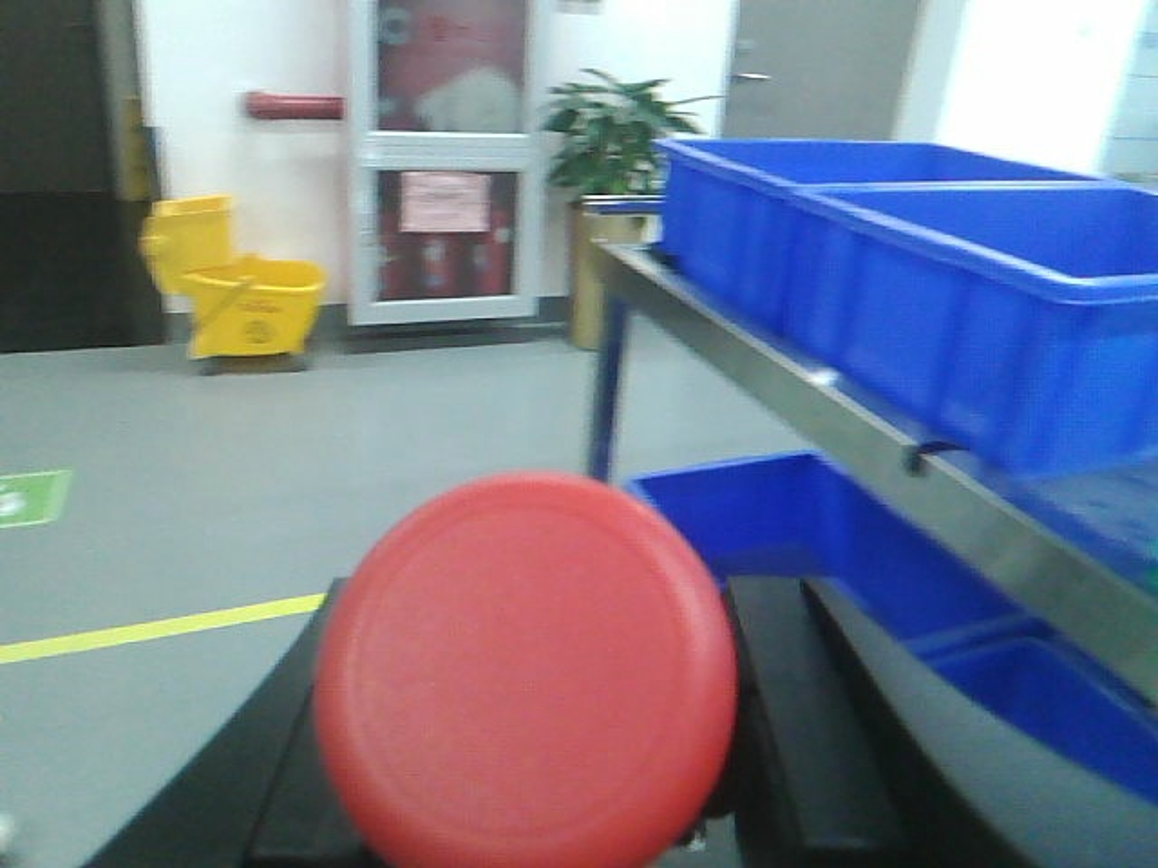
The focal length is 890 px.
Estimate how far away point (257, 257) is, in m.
3.289
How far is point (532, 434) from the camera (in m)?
2.917
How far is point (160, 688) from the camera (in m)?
1.749
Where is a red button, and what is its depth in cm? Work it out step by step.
Pixel: (525, 695)
Endpoints: (319, 669), (733, 669)
Size in the image = 733 - 319 = 414 px
Real size ≈ 3.8 cm
Distance from the camera = focal length · real size / size in the image = 890 · 3.8 / 414 = 8.2 cm
